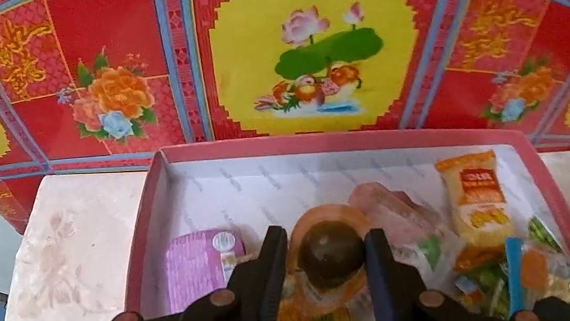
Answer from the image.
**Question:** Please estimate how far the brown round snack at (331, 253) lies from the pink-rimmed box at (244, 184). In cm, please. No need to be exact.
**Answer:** Looks like 12 cm.

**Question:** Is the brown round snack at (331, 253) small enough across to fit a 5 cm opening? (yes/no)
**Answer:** Yes

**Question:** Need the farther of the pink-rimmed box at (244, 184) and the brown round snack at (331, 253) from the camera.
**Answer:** The pink-rimmed box, by depth.

